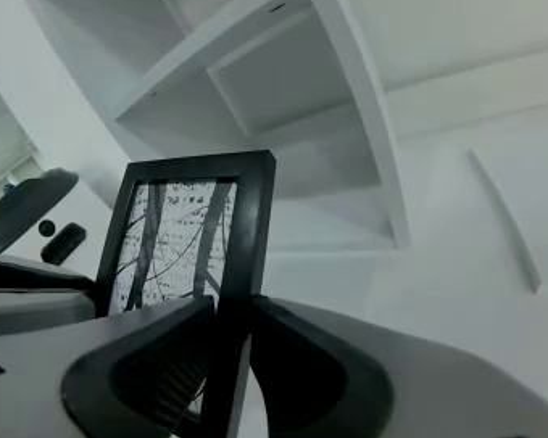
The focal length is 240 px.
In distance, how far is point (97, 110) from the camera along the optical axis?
0.779ft

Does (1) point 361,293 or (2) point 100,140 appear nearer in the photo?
(1) point 361,293

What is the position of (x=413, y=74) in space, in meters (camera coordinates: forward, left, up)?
(0.314, -0.221, 0.208)

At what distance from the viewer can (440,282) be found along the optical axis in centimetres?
20.5

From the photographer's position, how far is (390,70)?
1.052 ft

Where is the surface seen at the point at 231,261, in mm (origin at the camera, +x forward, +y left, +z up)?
(122, 21, -22)

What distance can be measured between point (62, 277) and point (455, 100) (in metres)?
0.504

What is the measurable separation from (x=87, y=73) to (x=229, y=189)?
0.273 m

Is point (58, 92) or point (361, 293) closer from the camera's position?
point (361, 293)

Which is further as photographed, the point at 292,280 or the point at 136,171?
the point at 292,280

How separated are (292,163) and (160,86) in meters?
0.285

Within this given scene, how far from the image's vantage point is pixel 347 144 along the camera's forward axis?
414mm

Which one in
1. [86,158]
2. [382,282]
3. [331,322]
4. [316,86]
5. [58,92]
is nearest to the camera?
[331,322]

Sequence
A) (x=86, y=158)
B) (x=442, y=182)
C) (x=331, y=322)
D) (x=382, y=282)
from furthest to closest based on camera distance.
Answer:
(x=86, y=158) > (x=442, y=182) > (x=382, y=282) > (x=331, y=322)

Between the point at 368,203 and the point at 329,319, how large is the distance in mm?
227

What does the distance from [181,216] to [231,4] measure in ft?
0.489

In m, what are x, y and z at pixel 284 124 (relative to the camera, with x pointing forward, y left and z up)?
(0.443, -0.023, 0.178)

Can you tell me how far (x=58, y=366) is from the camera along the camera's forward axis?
38mm

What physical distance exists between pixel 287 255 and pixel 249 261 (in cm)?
19.9

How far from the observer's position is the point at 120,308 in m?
0.132

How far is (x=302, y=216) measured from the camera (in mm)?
337

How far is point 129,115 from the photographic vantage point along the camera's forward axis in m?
0.256

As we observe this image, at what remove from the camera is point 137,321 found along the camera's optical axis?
7.7 cm
